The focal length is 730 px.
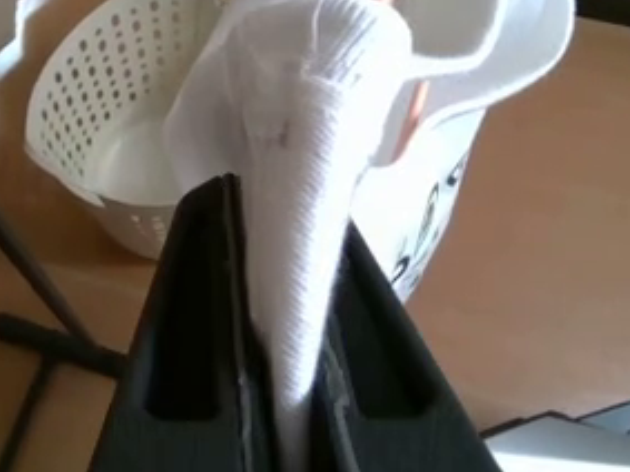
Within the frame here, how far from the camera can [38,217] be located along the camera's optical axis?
1220 millimetres

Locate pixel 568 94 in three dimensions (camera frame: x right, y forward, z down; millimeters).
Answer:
(457, 1399, -260)

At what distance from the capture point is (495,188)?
1.312m

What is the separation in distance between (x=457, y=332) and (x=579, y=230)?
0.283 metres

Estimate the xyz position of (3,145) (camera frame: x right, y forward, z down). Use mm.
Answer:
(-575, 1264, -168)

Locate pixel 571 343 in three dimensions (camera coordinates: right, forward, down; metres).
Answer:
(0.397, 1.206, 0.170)

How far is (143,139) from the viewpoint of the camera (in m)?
1.257

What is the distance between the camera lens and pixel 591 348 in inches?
47.42

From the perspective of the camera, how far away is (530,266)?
1.255 metres

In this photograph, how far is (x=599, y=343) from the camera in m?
1.209

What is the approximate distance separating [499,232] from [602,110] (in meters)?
0.320

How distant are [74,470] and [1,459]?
0.119 meters

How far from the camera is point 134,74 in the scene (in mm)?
1188

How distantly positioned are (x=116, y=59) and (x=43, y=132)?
0.200 metres

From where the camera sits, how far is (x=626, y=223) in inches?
51.01

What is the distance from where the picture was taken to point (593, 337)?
1211mm
